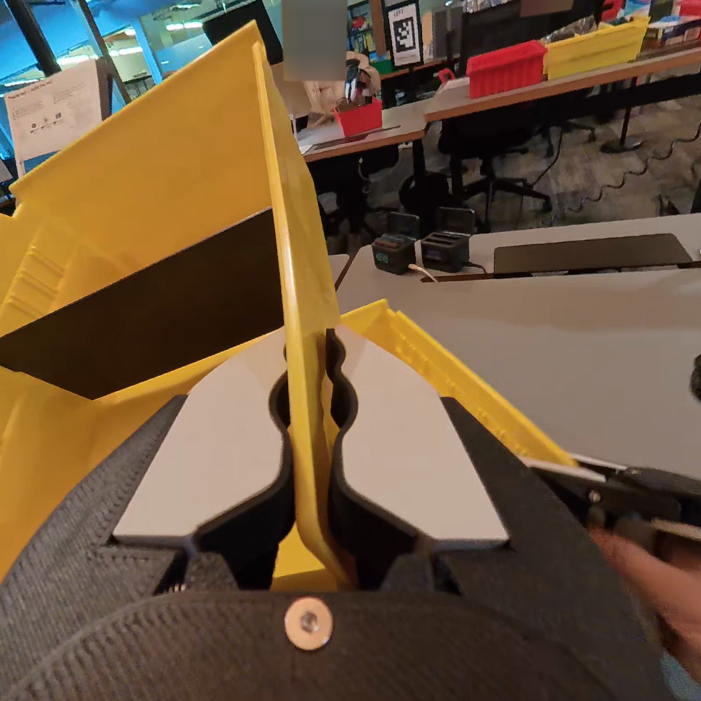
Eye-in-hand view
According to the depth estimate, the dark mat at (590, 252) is 0.680 m from the camera.
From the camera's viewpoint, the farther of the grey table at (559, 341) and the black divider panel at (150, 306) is the grey table.
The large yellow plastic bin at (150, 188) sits 0.277 m from the camera.
